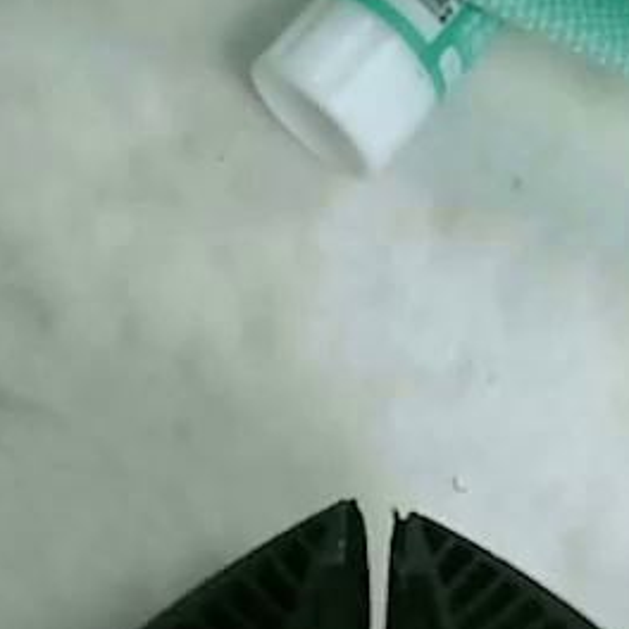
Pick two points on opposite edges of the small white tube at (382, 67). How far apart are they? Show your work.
True size ≈ 2.0 cm
Edges: (306, 5), (433, 110)
Size in pixels = √((433 − 306)² + (110 − 5)²) = 165 px
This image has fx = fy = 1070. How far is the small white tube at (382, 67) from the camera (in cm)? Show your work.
Depth = focal length × true size ÷ size in pixels = 1070 × 2.0 ÷ 165 = 13.0 cm
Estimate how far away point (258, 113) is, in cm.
14.8
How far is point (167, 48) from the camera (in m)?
0.147
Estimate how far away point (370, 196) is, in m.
0.149
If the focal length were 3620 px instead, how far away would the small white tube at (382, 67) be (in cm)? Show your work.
Depth = focal length × true size ÷ size in pixels = 3620 × 2.0 ÷ 165 = 43.9 cm
